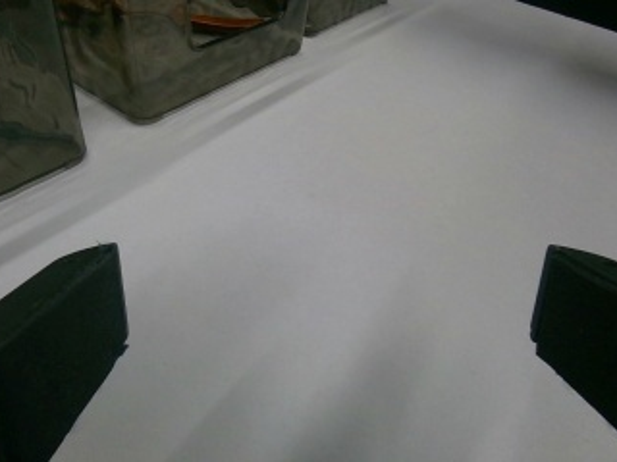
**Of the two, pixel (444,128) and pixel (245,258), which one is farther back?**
pixel (444,128)

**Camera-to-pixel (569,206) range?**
approx. 236 millimeters

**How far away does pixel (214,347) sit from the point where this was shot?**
approx. 143 millimeters

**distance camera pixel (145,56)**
approx. 194 millimeters

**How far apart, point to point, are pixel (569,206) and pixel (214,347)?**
approx. 207 millimeters

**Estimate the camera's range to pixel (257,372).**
approx. 140 millimeters

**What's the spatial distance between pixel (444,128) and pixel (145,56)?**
approx. 181 millimeters

